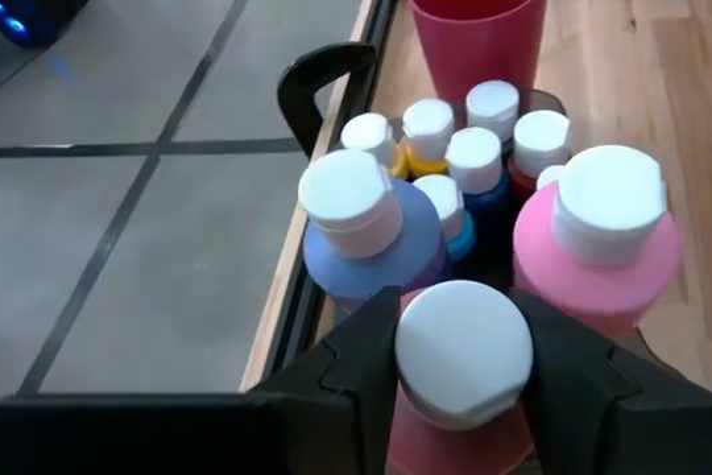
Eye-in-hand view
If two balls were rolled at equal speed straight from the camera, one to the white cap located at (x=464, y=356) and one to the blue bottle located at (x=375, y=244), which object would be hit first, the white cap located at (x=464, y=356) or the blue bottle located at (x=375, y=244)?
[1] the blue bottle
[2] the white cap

[2] the white cap

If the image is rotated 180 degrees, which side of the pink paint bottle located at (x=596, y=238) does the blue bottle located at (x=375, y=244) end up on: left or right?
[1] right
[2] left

[1] right

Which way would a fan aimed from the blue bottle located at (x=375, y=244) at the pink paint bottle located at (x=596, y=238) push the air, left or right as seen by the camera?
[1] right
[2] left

[1] right

